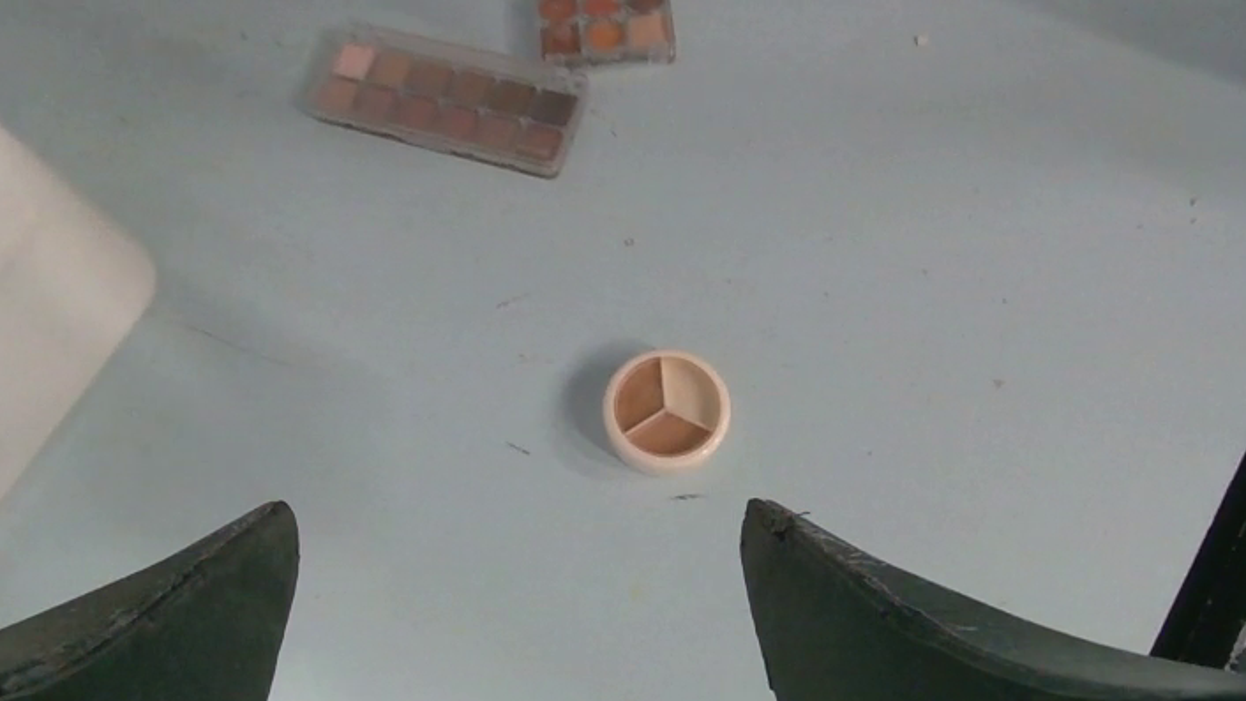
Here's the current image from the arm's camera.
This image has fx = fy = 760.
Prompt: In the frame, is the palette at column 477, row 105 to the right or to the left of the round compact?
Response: Left.

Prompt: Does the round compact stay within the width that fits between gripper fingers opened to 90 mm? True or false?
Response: True.

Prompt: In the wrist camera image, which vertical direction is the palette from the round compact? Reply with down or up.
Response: Up.

